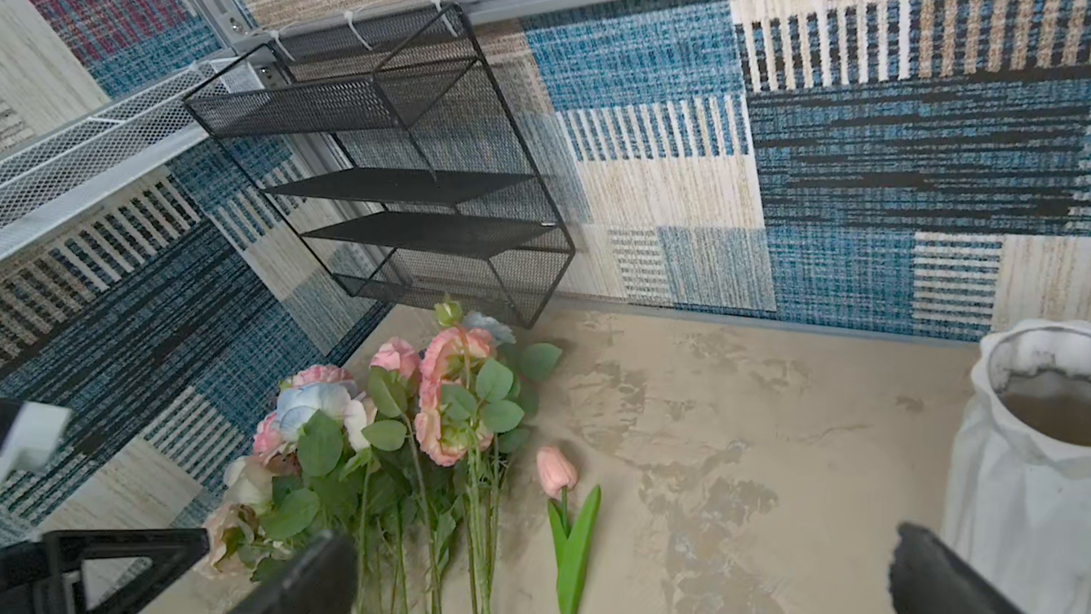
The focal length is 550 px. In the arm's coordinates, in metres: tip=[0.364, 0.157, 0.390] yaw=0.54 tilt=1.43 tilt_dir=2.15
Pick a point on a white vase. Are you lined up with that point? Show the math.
White vase: at (1057, 500)
Where the gripper would land if lowered straight down: below the image
Gap right in the image ≈ 0.141 m
Gap up in the image ≈ 0.089 m
Image right, in the arm's axes = (cos(yaw), sin(yaw)) = (cos(0.54), sin(0.54)) = (0.858, 0.514)
Image up, in the arm's axes = (-sin(yaw), cos(yaw)) = (-0.514, 0.858)
Move = gap right × image right + gap up × image up = 0.141 × (0.858, 0.514) + 0.089 × (-0.514, 0.858) = (0.075, 0.149) m
Target = tip + move = (0.364, 0.157) + (0.075, 0.149) = (0.439, 0.306) m
Length of the move = √(0.075² + 0.149²) = 0.167 m
Lined up (within 0.02 m)? 0.167 ≥ 0.02, so no
